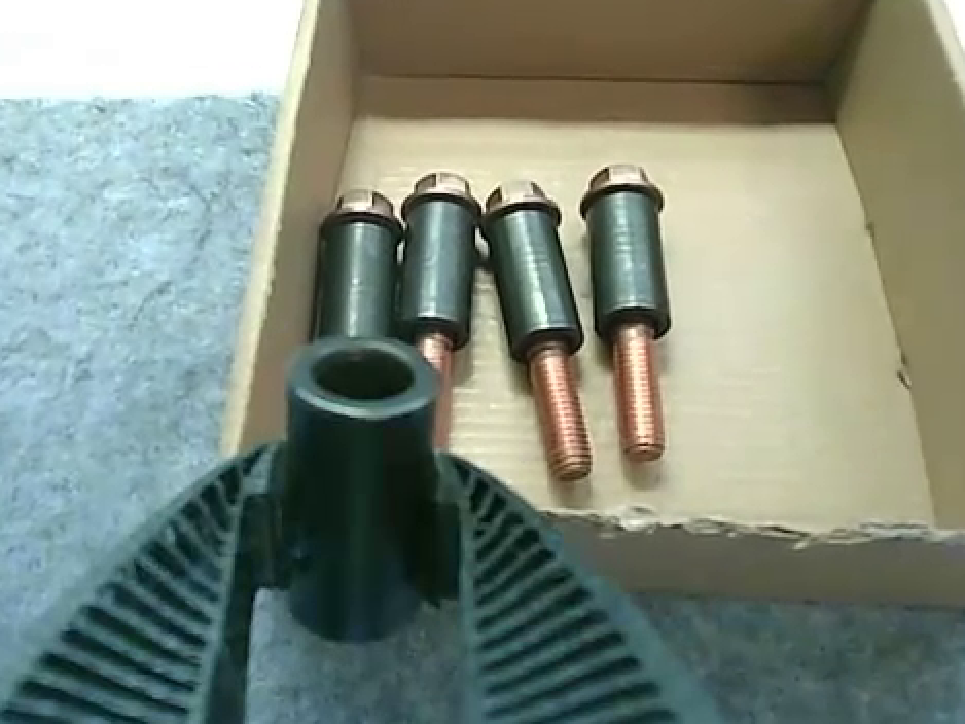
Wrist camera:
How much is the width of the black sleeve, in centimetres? 1.9
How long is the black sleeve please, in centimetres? 3.8
